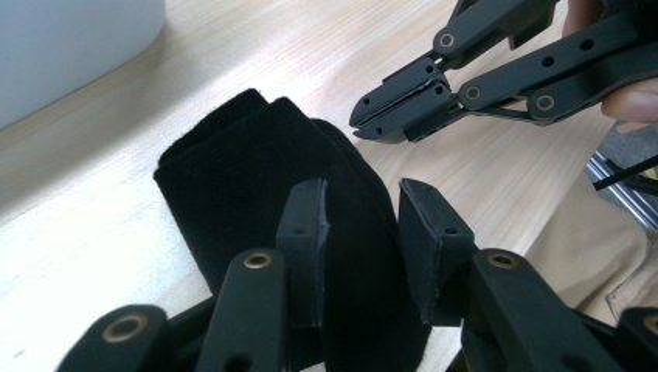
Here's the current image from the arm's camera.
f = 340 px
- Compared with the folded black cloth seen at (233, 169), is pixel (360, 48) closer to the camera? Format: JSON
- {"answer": false}
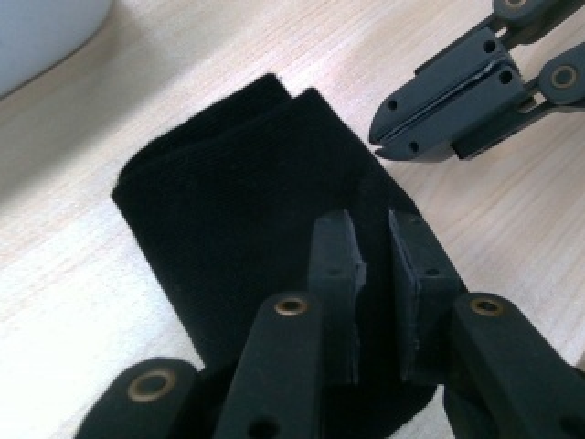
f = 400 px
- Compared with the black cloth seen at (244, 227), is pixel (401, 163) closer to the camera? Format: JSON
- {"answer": false}
